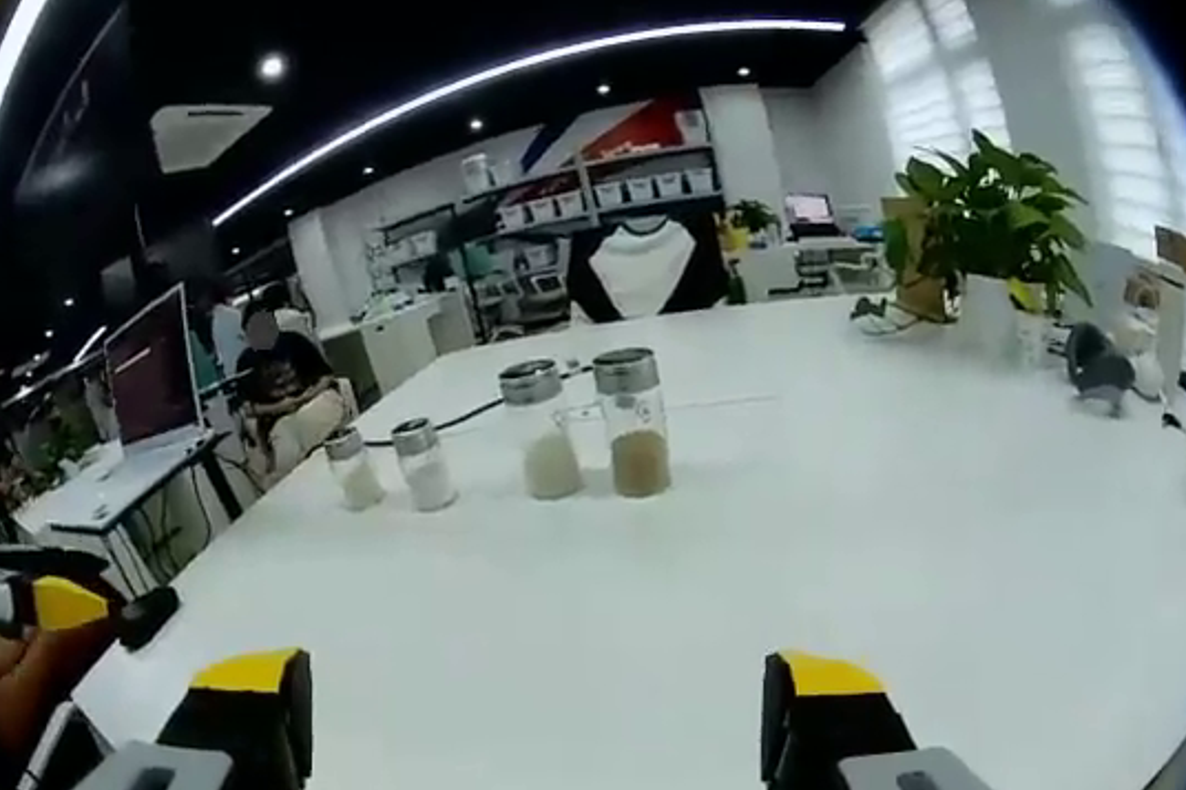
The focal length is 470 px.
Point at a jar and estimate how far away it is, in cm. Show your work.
Pixel: (627, 375)
Edges: (607, 427), (664, 418)
Apparent span = √((664 - 607)² + (427 - 418)²) = 58 px
Actual span ≈ 5.0 cm
Depth = focal length · actual span / apparent span = 470 · 5.0 / 58 = 40.5 cm
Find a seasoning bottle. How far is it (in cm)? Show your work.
Pixel: (417, 441)
Edges: (409, 420), (438, 508)
Apparent span = √((438 - 409)² + (508 - 420)²) = 93 px
Actual span ≈ 9.6 cm
Depth = focal length · actual span / apparent span = 470 · 9.6 / 93 = 48.5 cm
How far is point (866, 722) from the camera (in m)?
0.061
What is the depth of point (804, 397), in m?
0.509
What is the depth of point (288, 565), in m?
0.438
